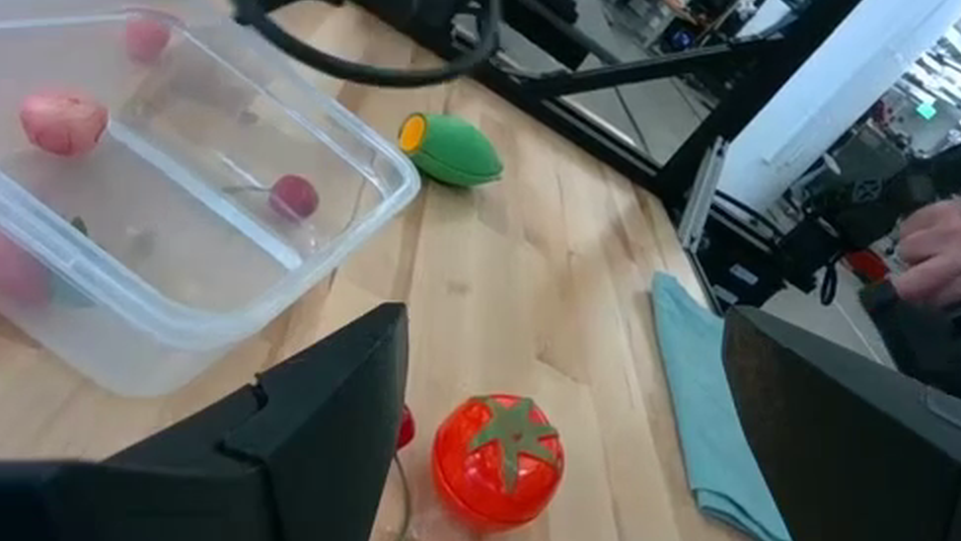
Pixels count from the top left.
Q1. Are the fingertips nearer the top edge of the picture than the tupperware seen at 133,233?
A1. No.

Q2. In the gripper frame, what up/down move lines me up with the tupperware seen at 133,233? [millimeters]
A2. Go 48 millimeters down.

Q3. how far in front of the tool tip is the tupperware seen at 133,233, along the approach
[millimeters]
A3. 169 millimeters along the approach axis.

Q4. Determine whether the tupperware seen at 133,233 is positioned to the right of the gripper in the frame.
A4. No

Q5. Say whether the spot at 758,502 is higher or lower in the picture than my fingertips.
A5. In the picture, the spot at 758,502 appears lower than the fingertips.

